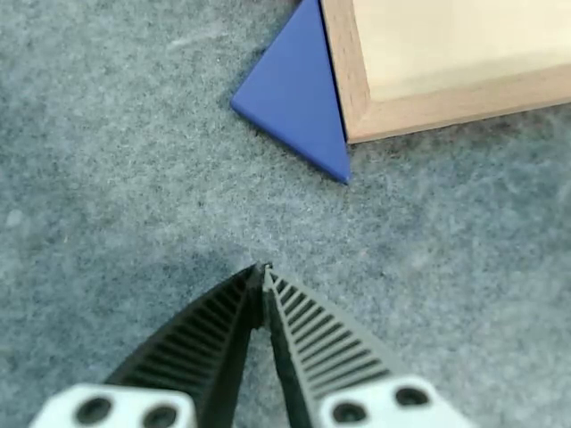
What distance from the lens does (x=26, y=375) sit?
13.7 centimetres

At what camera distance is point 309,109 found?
12.7cm

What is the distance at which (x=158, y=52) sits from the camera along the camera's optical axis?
0.142 m

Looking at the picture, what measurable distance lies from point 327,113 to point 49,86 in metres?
0.100

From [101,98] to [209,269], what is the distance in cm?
7.2

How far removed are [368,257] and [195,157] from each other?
6.7 centimetres

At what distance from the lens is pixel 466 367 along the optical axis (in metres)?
0.124

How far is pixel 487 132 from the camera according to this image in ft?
0.429

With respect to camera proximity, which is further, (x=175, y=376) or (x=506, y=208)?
(x=506, y=208)

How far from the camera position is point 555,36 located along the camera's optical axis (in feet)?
0.423

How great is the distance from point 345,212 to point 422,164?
2.9cm

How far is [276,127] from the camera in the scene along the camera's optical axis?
127mm

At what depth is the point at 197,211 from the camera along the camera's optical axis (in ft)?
0.448

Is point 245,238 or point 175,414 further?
point 245,238

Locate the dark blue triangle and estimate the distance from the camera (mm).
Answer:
[299, 99], 127 mm

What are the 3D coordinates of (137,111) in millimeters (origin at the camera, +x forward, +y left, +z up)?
(141, 51, 36)

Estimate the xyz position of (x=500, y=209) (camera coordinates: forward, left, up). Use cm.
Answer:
(12.7, -6.8, 0.2)
